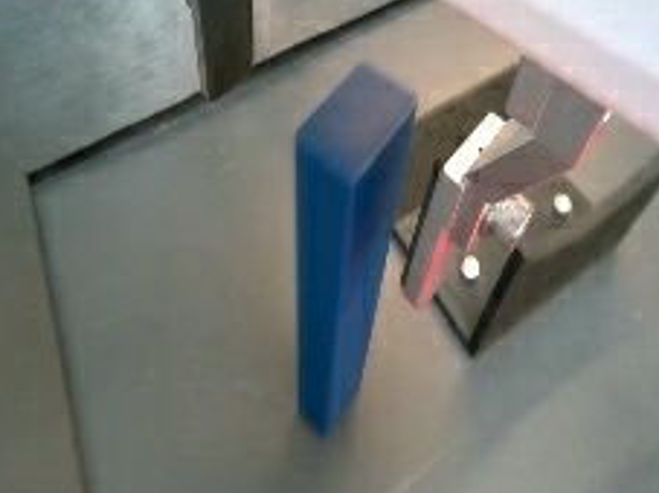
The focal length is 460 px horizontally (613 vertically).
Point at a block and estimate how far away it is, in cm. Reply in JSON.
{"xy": [352, 149], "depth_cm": 11.9}
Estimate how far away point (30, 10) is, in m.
0.308
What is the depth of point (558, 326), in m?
0.262
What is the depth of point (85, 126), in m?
0.325
